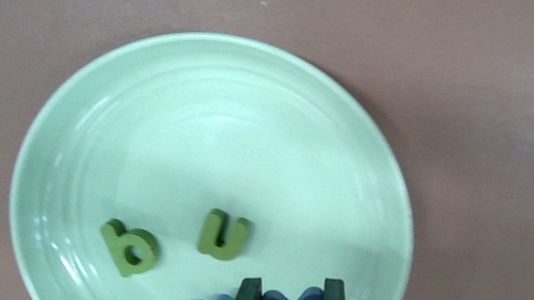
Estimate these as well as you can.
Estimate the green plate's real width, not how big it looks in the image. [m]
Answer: approximately 0.190 m
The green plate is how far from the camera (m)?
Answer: approximately 0.213 m
